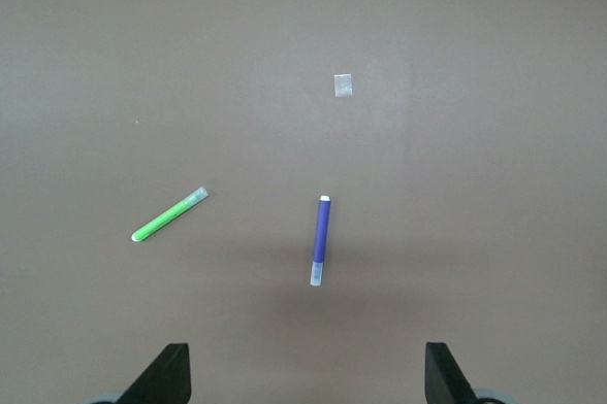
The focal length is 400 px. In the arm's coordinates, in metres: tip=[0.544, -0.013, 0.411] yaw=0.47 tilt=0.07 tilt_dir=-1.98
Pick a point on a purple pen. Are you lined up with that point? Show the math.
Purple pen: at (324, 202)
Where the gripper would land: (342, 205)
Error right in the picture: about -0.025 m
Error up in the picture: about 0.006 m
Picture right, in the arm's axes = (cos(yaw), sin(yaw)) = (cos(0.47), sin(0.47)) = (0.892, 0.453)
Picture up, in the arm's axes = (-sin(yaw), cos(yaw)) = (-0.453, 0.892)
Move = error right * picture right + error up * picture up = -0.025 * (0.892, 0.453) + 0.006 * (-0.453, 0.892) = (-0.025, -0.006) m
Goal = tip + move = (0.544, -0.013) + (-0.025, -0.006) = (0.519, -0.019) m
Distance to move = sqrt((-0.025)^2 + (-0.006)^2) = 0.026 m
Lined up (within 0.02 m)? 0.026 >= 0.02, so no
